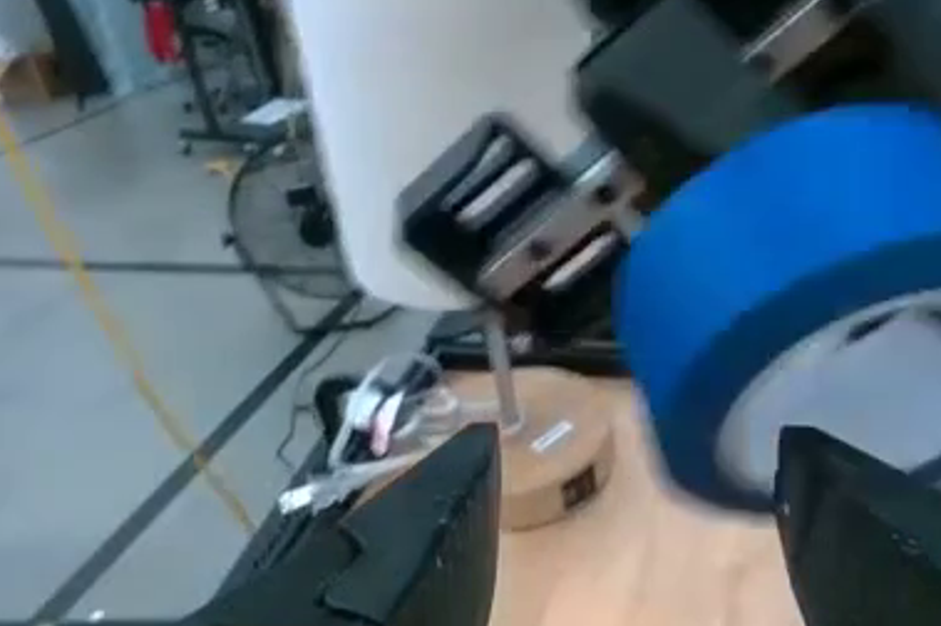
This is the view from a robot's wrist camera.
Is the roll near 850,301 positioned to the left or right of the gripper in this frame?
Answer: Right
